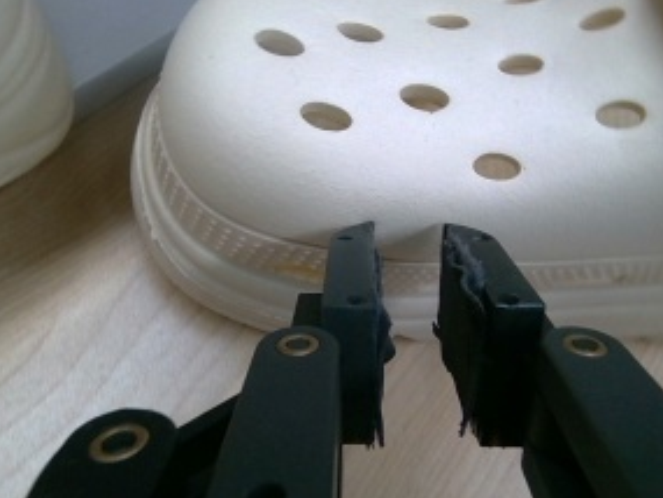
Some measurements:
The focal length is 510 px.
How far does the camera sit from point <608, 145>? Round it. 0.11 metres
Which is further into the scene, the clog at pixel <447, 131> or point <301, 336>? the clog at pixel <447, 131>
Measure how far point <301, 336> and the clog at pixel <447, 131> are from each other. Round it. 0.06 metres
